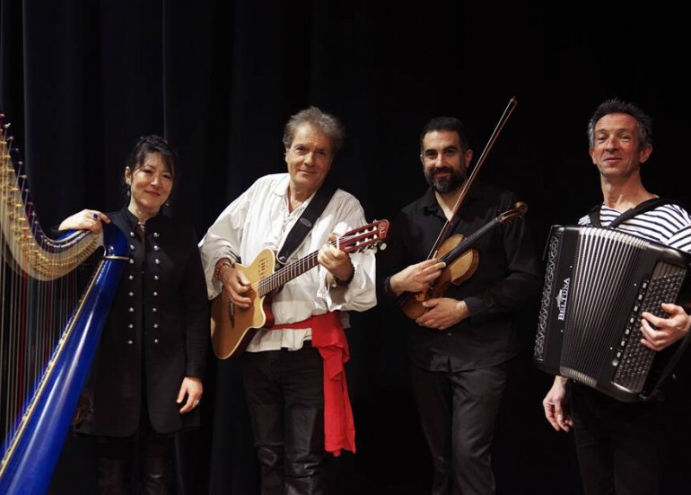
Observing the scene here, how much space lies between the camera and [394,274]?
276 centimetres

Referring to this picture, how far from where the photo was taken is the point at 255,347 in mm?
2670

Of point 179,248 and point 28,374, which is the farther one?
point 179,248

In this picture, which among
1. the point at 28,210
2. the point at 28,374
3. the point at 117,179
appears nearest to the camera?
the point at 28,210

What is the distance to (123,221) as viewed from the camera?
257cm

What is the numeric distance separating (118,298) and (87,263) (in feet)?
0.52

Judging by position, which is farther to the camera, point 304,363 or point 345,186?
point 345,186

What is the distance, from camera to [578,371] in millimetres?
2188

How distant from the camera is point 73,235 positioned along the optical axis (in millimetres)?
2201

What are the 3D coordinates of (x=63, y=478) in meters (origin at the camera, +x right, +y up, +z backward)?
(-1.21, -0.99, -3.11)

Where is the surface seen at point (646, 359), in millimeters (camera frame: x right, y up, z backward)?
(841, -313, -2021)

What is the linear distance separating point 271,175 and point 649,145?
1.40 meters

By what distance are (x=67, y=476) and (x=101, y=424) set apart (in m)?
0.93

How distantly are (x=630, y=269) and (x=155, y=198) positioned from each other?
1584 mm

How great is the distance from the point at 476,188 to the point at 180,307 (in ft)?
3.86

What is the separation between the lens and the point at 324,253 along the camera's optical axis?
8.01 ft

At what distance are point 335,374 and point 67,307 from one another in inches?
36.8

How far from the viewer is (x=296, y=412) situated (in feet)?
8.59

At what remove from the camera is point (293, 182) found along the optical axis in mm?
2770

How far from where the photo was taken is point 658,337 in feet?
6.42

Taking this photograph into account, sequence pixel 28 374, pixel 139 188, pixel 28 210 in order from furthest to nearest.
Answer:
1. pixel 139 188
2. pixel 28 374
3. pixel 28 210

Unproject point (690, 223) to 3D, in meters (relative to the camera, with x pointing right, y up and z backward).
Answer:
(1.03, 0.07, -2.15)

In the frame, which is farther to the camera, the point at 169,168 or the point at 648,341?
the point at 169,168
